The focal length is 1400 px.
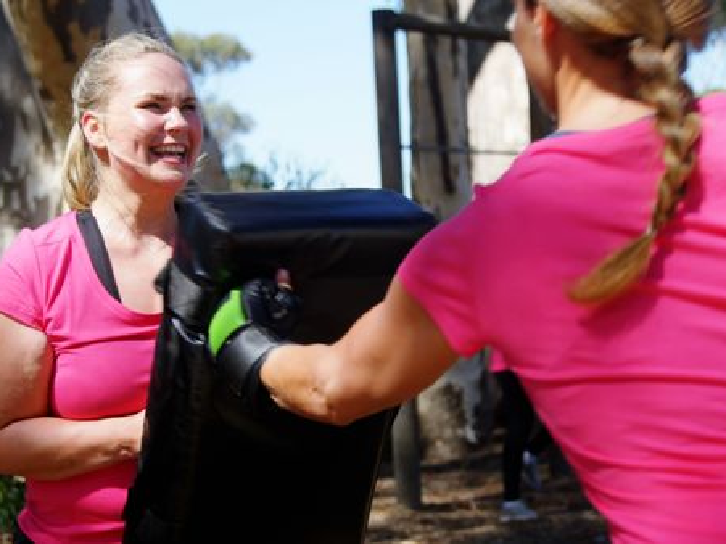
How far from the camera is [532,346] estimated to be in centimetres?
168

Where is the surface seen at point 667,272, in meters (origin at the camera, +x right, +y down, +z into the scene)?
(0.36, 0.00, 1.64)

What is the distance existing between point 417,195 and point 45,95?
13.3ft

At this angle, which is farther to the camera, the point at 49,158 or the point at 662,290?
the point at 49,158

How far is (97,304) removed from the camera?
271 centimetres

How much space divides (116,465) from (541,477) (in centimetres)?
721

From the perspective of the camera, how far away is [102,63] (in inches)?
118

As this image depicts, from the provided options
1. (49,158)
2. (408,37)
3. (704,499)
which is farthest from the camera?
(408,37)

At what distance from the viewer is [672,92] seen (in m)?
1.66

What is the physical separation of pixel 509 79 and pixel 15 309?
8.87 metres

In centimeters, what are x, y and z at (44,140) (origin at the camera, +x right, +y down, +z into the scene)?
(-148, -61, 650)

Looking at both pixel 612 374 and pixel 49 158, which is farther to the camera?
pixel 49 158

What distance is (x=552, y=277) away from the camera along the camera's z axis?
1654 millimetres

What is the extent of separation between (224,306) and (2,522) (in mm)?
6281

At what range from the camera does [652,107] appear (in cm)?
169

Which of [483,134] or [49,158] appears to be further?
[483,134]

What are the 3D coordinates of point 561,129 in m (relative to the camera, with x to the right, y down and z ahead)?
(0.25, -0.18, 1.75)

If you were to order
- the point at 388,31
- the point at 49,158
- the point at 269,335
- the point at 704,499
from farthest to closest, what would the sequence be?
the point at 388,31 → the point at 49,158 → the point at 269,335 → the point at 704,499

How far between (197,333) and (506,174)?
0.84 meters

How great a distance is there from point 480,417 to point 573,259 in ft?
28.4

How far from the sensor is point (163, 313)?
8.32 ft

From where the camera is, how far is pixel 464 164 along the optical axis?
10054 millimetres

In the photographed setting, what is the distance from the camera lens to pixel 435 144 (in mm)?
9611
